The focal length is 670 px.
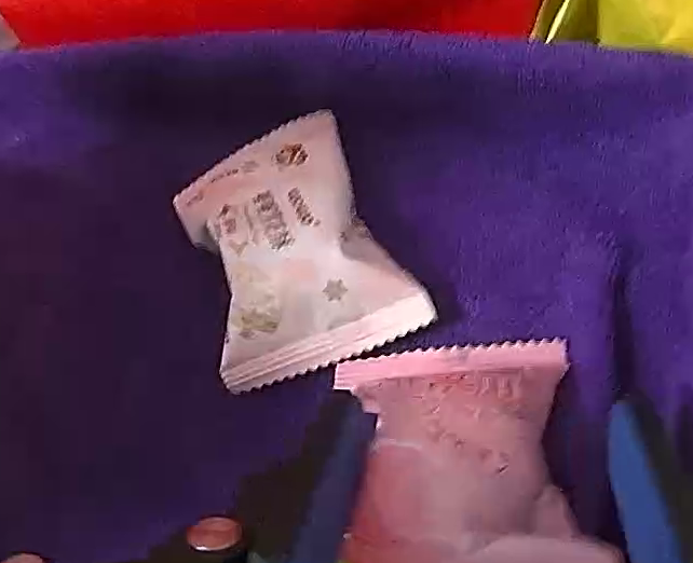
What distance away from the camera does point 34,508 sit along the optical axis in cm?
17.0

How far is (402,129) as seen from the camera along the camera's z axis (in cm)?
17.9

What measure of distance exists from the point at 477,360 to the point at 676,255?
5.2 cm

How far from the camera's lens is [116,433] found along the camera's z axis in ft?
0.568

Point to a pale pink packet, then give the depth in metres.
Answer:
(302, 252), 0.162 metres

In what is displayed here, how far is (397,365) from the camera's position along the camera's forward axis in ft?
0.502

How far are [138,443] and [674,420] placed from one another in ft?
0.435

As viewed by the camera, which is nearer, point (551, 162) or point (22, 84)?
point (551, 162)

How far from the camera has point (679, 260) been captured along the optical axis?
134mm

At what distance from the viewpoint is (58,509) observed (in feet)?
0.549

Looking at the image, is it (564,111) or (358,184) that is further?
(358,184)

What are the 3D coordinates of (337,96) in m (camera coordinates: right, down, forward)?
(-0.004, -0.051, 0.182)

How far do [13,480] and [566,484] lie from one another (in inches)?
6.08

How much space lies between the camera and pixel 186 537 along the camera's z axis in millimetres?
81

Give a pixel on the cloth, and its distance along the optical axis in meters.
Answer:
[583, 177], 0.159 meters

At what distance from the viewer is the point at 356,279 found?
160 mm

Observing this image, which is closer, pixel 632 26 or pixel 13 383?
pixel 632 26

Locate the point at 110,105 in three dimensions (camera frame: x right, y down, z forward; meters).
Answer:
(-0.083, -0.058, 0.212)

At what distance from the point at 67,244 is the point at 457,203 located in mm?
128
